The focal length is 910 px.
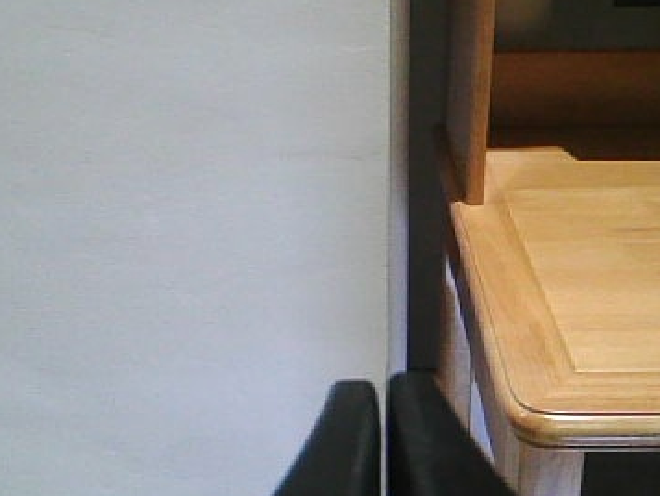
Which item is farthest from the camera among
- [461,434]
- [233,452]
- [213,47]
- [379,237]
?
[233,452]

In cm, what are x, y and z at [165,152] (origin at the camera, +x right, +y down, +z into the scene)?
(-13.3, -7.8, 75.0)

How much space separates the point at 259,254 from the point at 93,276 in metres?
0.144

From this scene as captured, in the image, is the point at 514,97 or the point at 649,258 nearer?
the point at 649,258

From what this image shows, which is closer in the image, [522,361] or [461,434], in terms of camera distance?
[461,434]

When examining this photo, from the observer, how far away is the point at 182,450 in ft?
2.885

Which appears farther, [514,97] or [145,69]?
[514,97]

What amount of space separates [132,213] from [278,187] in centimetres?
12.5

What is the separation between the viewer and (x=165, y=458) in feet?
2.897

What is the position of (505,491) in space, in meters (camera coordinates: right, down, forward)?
(0.017, 0.023, 0.087)

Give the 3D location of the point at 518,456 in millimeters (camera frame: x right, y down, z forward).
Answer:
(107, 118, 520)

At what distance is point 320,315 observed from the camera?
0.813 m

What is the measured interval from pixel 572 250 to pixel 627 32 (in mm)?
384

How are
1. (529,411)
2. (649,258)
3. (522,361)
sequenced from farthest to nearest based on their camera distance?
(649,258) > (522,361) > (529,411)

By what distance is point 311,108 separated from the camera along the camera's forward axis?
2.396ft

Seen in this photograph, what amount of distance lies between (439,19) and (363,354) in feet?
1.135

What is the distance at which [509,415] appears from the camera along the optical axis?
0.507 m

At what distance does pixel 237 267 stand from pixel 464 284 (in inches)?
8.58

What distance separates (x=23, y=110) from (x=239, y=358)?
11.05 inches

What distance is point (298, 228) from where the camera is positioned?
0.777 m

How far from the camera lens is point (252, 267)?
0.794 meters

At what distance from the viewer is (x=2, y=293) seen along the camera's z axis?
0.811 meters

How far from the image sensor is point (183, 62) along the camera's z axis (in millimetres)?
717
